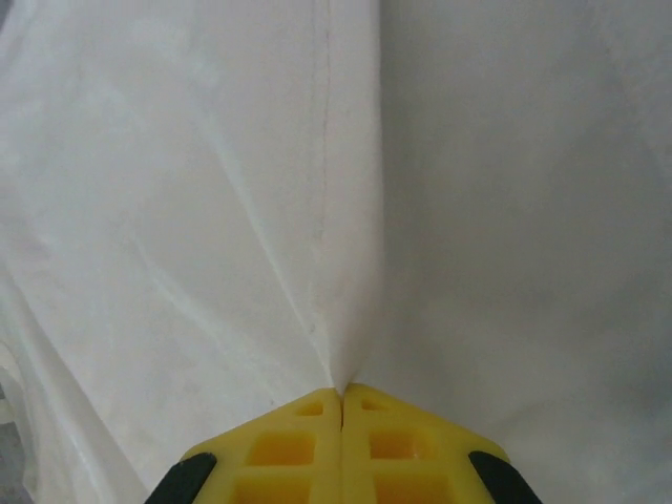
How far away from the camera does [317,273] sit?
14.1 centimetres

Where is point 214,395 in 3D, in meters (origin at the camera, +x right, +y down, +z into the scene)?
(-0.058, 0.068, 0.194)

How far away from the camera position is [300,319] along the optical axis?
151 millimetres

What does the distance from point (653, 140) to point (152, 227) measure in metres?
0.20

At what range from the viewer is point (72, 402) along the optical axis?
0.32m

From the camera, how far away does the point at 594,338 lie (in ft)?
0.31

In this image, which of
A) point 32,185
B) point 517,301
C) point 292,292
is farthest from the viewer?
point 32,185

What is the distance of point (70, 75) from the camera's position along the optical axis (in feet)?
0.73

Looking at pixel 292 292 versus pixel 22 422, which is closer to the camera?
pixel 292 292

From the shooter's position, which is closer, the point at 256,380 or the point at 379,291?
the point at 379,291

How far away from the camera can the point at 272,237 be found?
0.499ft

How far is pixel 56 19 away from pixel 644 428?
30.6 centimetres

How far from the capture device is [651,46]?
80 mm

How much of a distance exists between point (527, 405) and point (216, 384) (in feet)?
0.45

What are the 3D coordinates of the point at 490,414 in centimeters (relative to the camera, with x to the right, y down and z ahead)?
(4.3, 4.5, 11.4)

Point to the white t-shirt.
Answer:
(342, 357)

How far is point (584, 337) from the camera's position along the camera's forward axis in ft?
0.32

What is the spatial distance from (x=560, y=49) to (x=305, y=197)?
0.269ft
